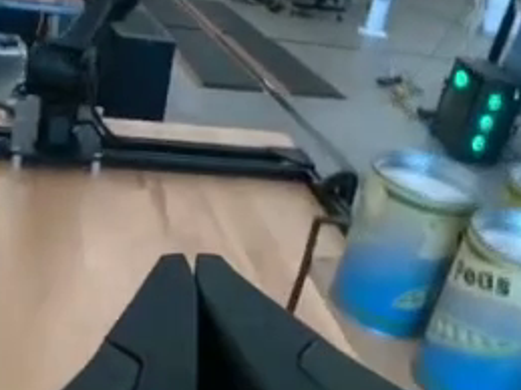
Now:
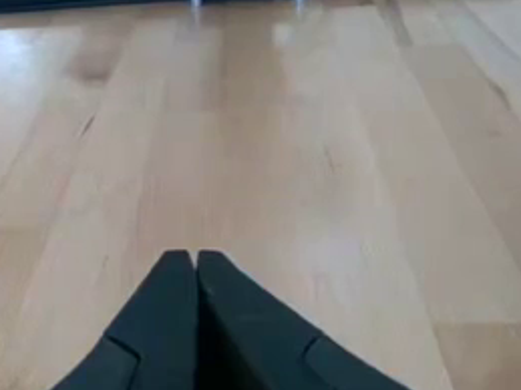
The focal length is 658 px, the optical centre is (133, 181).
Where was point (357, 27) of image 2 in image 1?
[134, 209]
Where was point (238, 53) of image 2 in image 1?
[49, 223]
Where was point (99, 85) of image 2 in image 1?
out of view
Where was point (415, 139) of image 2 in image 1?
hidden
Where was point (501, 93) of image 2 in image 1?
hidden
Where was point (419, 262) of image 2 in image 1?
out of view
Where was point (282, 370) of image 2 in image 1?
on the gripper
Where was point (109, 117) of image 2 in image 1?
out of view
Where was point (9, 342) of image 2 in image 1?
out of view
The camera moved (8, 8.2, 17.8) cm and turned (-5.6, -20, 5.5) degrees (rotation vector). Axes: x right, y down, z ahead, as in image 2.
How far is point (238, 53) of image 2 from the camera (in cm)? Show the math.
Same point in image 1: (49, 223)
Lens distortion: small
With the camera's turn undone = (49, 223) rotated by (5.6, 20, -5.5) degrees = (283, 155)
Shift in y = 155 - 53 = 102 px
Pixels from centre = 155 - 181 = -26 px
Depth = (focal length · move down - pixels from centre · move ahead) / shift = (658 · 8.2 - (-26) · 17.8) / 102 = (5395.6 - (-462.8)) / 102 = 5858.4 / 102 = 57.4 cm
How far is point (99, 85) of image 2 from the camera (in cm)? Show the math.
Same point in image 1: out of view, so can't triangulate
Depth by eye ≈ 54.3 cm
